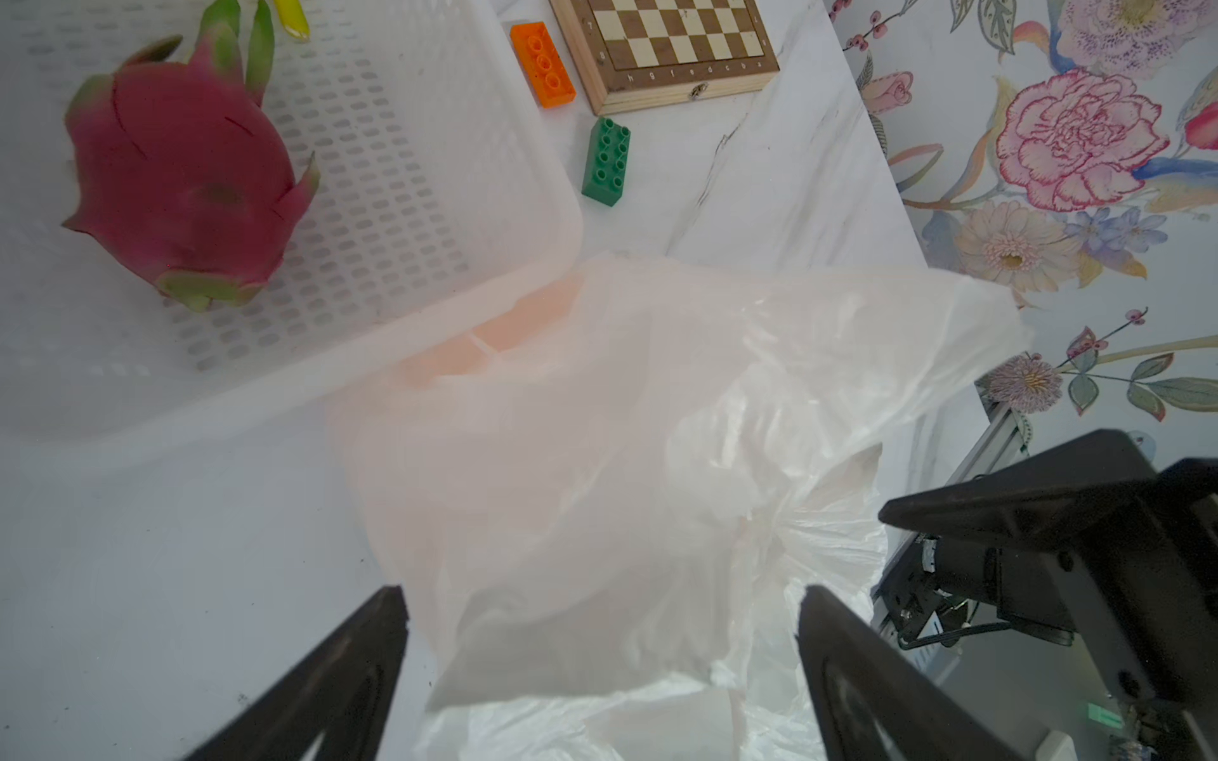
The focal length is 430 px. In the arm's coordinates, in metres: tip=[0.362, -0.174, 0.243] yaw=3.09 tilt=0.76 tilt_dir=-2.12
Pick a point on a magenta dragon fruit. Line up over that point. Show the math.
Magenta dragon fruit: at (178, 178)
Spot straight below the gripper: (463, 505)
Gap right in the picture ≈ -0.139 m
Gap up in the picture ≈ 0.145 m
Picture right, in the arm's axes = (cos(yaw), sin(yaw)) = (cos(3.09), sin(3.09)) = (-0.999, 0.052)
Picture up, in the arm's axes = (-sin(yaw), cos(yaw)) = (-0.052, -0.999)
Move = gap right × picture right + gap up × picture up = -0.139 × (-0.999, 0.052) + 0.145 × (-0.052, -0.999) = (0.131, -0.152) m
Goal = tip + move = (0.362, -0.174) + (0.131, -0.152) = (0.493, -0.326) m
Distance to move = √(0.131² + (-0.152)²) = 0.201 m
Lined up before moving (within 0.02 m)? 0.201 ≥ 0.02, so no
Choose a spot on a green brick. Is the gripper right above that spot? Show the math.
Green brick: at (606, 162)
Spot straight below the gripper: (463, 505)
Gap right in the picture ≈ 0.102 m
Gap up in the picture ≈ 0.264 m
Picture right, in the arm's axes = (cos(yaw), sin(yaw)) = (cos(3.09), sin(3.09)) = (-0.999, 0.052)
Picture up, in the arm's axes = (-sin(yaw), cos(yaw)) = (-0.052, -0.999)
Move = gap right × picture right + gap up × picture up = 0.102 × (-0.999, 0.052) + 0.264 × (-0.052, -0.999) = (-0.116, -0.258) m
Goal = tip + move = (0.362, -0.174) + (-0.116, -0.258) = (0.246, -0.432) m
Distance to move = √((-0.116)² + (-0.258)²) = 0.283 m
Lined up (within 0.02 m)? 0.283 ≥ 0.02, so no
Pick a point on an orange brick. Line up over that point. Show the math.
Orange brick: at (543, 64)
Spot straight below the gripper: (463, 505)
Gap right in the picture ≈ 0.047 m
Gap up in the picture ≈ 0.344 m
Picture right, in the arm's axes = (cos(yaw), sin(yaw)) = (cos(3.09), sin(3.09)) = (-0.999, 0.052)
Picture up, in the arm's axes = (-sin(yaw), cos(yaw)) = (-0.052, -0.999)
Move = gap right × picture right + gap up × picture up = 0.047 × (-0.999, 0.052) + 0.344 × (-0.052, -0.999) = (-0.065, -0.341) m
Goal = tip + move = (0.362, -0.174) + (-0.065, -0.341) = (0.297, -0.515) m
Distance to move = √((-0.065)² + (-0.341)²) = 0.347 m
Lined up before moving (within 0.02 m)? 0.347 ≥ 0.02, so no
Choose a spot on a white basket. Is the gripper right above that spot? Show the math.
White basket: at (422, 197)
Spot straight below the gripper: (463, 505)
Gap right in the picture ≈ -0.041 m
Gap up in the picture ≈ 0.206 m
Picture right, in the arm's axes = (cos(yaw), sin(yaw)) = (cos(3.09), sin(3.09)) = (-0.999, 0.052)
Picture up, in the arm's axes = (-sin(yaw), cos(yaw)) = (-0.052, -0.999)
Move = gap right × picture right + gap up × picture up = -0.041 × (-0.999, 0.052) + 0.206 × (-0.052, -0.999) = (0.030, -0.208) m
Goal = tip + move = (0.362, -0.174) + (0.030, -0.208) = (0.392, -0.382) m
Distance to move = √(0.030² + (-0.208)²) = 0.210 m
Lined up (within 0.02 m)? 0.210 ≥ 0.02, so no
